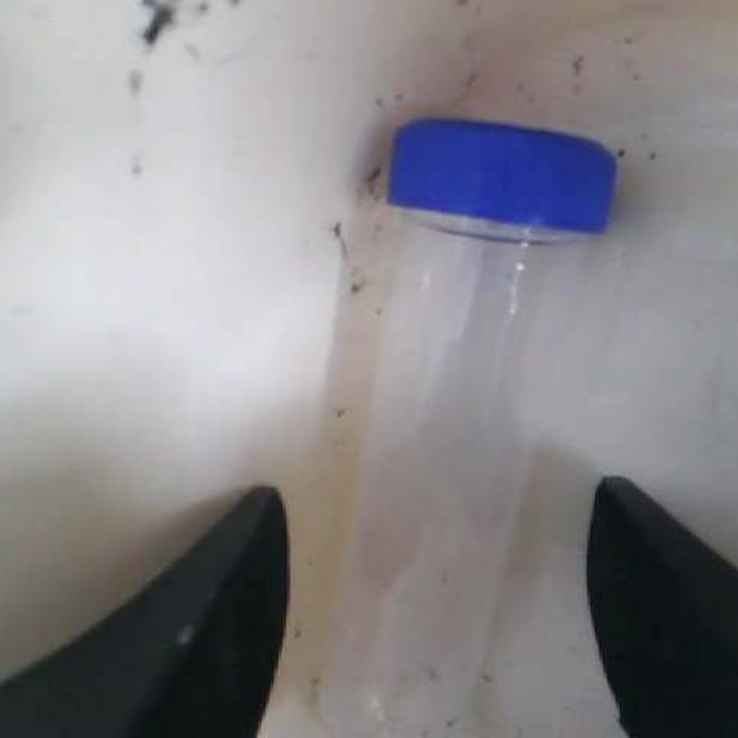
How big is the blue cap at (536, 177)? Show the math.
Physical size ≈ 2.9 cm
Opposite edges: (393, 157), (614, 189)
Apparent size = √((614 − 393)² + (189 − 157)²) = 223 px
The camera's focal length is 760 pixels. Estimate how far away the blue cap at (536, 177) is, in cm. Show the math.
Depth = focal length × physical size ÷ apparent size = 760 × 2.9 ÷ 223 = 9.9 cm
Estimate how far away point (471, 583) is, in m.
0.121
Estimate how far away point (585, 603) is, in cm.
11.2
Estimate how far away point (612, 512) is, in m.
0.104
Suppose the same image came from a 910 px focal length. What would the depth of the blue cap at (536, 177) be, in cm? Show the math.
Depth = focal length × physical size ÷ apparent size = 910 × 2.9 ÷ 223 = 11.8 cm
